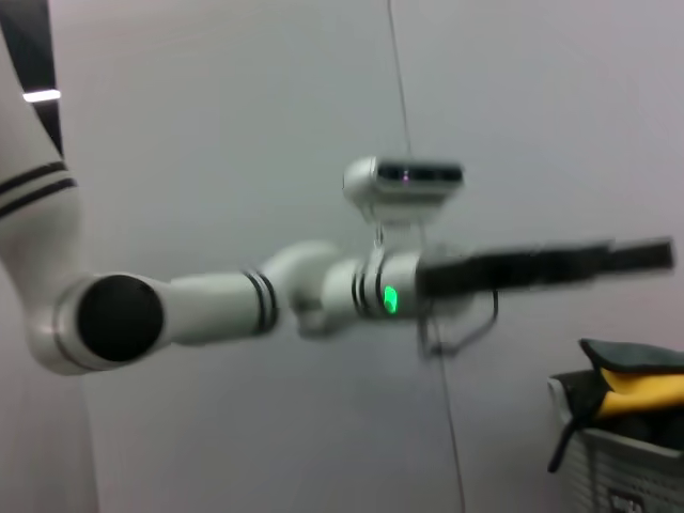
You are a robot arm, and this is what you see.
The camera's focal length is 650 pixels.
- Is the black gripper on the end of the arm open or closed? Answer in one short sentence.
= It can't be told from this photo, as the gripper is blurred and seen from the side.
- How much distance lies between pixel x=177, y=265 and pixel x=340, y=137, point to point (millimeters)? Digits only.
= 239
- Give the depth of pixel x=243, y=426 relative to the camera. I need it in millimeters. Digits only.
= 733
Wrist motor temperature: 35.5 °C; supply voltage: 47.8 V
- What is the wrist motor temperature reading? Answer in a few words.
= 35.5 °C
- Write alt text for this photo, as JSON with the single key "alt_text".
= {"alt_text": "A blurry white robot arm with a green light and a black end piece reaches across a pale wall, with a grey basket of yellow and dark items in the lower right."}
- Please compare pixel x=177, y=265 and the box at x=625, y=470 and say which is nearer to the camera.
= box at x=625, y=470
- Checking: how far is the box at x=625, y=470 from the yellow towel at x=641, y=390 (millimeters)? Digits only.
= 69
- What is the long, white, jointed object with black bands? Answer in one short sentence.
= It is a robot arm.
